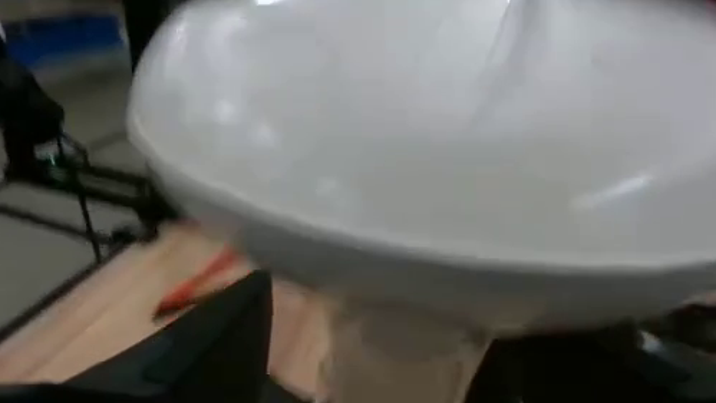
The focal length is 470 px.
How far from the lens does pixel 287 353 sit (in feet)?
1.405

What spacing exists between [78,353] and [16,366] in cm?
4.8

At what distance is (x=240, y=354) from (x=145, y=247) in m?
0.535

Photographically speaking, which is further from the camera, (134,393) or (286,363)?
(286,363)

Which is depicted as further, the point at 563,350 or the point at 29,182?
the point at 29,182

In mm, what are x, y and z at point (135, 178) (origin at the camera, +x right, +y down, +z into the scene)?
(-327, -34, 667)

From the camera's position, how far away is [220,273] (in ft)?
1.714

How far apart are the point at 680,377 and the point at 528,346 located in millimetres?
31

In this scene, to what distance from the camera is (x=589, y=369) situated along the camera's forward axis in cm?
7.3

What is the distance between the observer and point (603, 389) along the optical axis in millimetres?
70

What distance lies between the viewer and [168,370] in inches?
2.35

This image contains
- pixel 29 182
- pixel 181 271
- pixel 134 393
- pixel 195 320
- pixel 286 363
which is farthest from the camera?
pixel 29 182

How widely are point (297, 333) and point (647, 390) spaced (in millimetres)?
416

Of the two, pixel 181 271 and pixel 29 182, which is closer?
pixel 181 271

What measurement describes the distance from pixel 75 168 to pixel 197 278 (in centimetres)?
32.9

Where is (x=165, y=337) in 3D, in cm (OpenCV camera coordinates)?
(-2.9, 2.1, 6.9)

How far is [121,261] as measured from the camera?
52.8cm

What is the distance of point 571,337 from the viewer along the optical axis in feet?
0.255

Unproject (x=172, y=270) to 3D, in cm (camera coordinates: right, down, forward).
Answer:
(-21.2, 7.9, 52.2)

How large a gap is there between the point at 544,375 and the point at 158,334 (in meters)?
0.068

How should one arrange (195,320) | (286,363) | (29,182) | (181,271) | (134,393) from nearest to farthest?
(134,393), (195,320), (286,363), (181,271), (29,182)

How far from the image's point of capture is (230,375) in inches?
2.97

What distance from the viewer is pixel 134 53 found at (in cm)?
50.0
